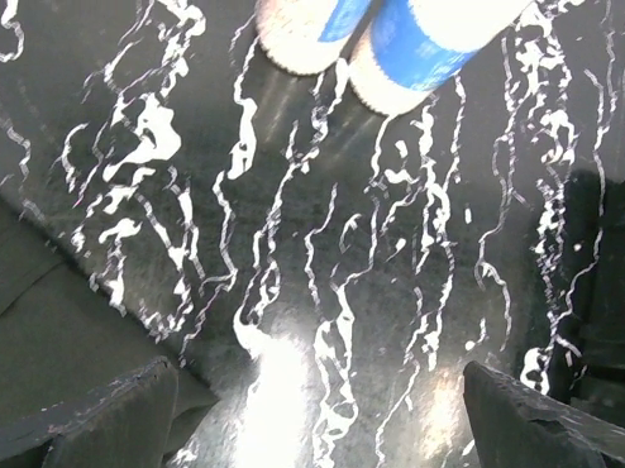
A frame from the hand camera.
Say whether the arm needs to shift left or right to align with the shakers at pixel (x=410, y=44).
right
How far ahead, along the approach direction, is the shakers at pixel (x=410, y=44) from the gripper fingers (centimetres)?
approximately 20.2 cm
